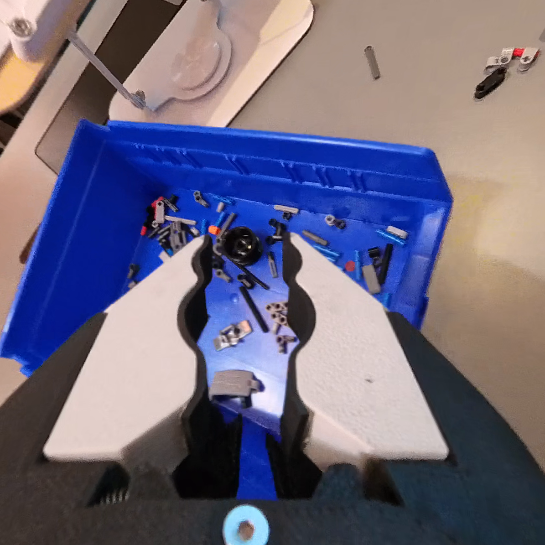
> Work out how far the surface at (125, 470) is from the camera's viewpoint.
(A) 37 millimetres (B) 61 millimetres
B
> Which one's nearer, the surface at (185, 515) or the surface at (337, 182)?
(A) the surface at (185, 515) (B) the surface at (337, 182)
A
> what is distance between the surface at (52, 282) and the surface at (95, 399)
(A) 290 millimetres (B) 159 millimetres
A
> Am I right that the surface at (52, 282) is closer to the camera than the surface at (329, 394), or not?
(A) Yes (B) No
B
> Need depth of the surface at (9, 383) from the camera.
(A) 420 millimetres (B) 609 millimetres
A
> How far is the surface at (95, 399) from me, looking through this camera?
(A) 44 millimetres (B) 18 millimetres (C) 29 millimetres (D) 69 millimetres
D
> How far does the surface at (329, 394) sit from the surface at (337, 182)?
(A) 311 millimetres (B) 205 millimetres
B
> How far is the surface at (185, 515) to the surface at (9, 383)?
(A) 336 millimetres (B) 231 millimetres (C) 489 millimetres
C
